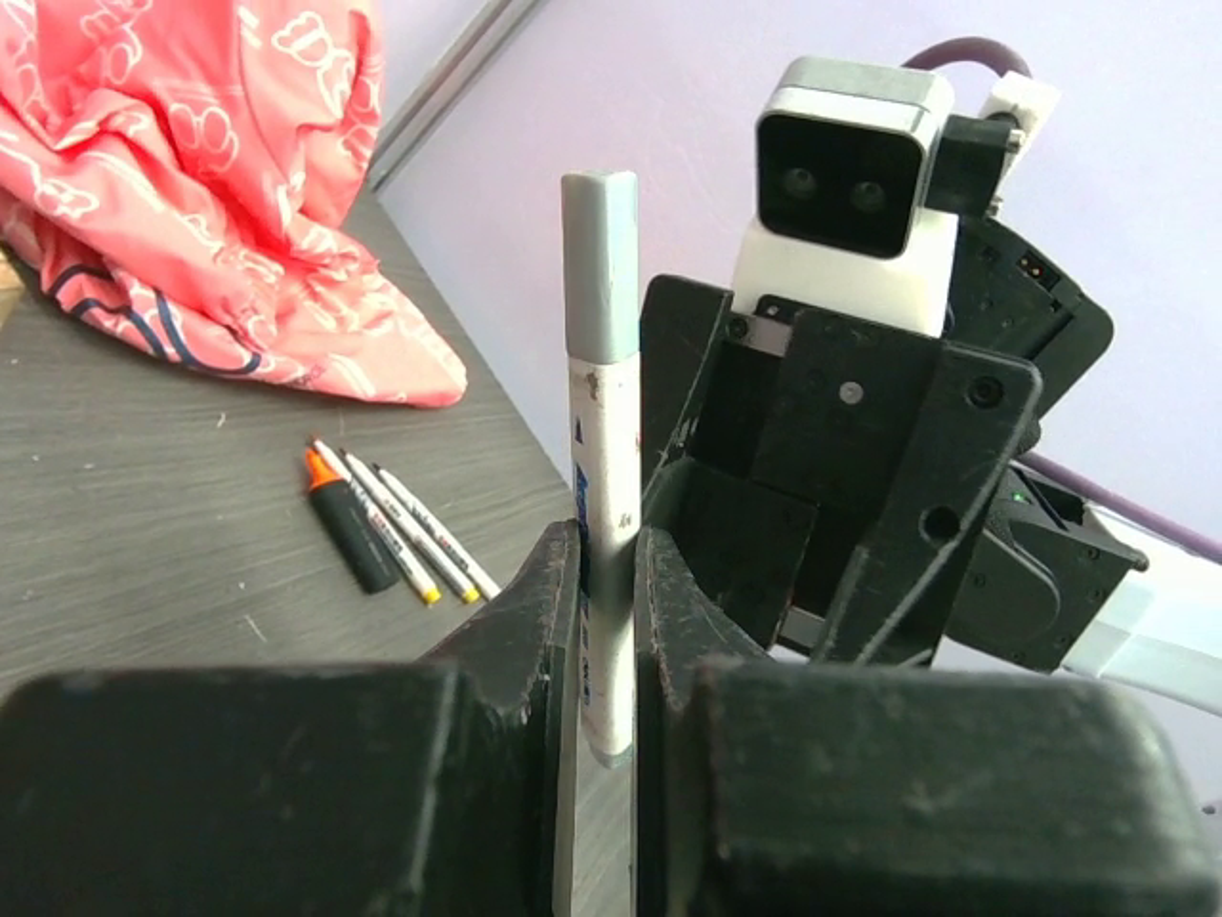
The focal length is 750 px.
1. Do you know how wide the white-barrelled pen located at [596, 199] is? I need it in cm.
1.2 cm or so.
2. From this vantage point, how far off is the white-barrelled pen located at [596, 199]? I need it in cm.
About 11.4 cm from the camera.
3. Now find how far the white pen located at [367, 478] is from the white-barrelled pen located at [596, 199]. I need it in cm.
About 41.7 cm apart.
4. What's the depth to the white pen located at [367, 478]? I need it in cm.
It's about 49.5 cm away.
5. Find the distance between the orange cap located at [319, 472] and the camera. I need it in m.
Estimated at 0.459 m.
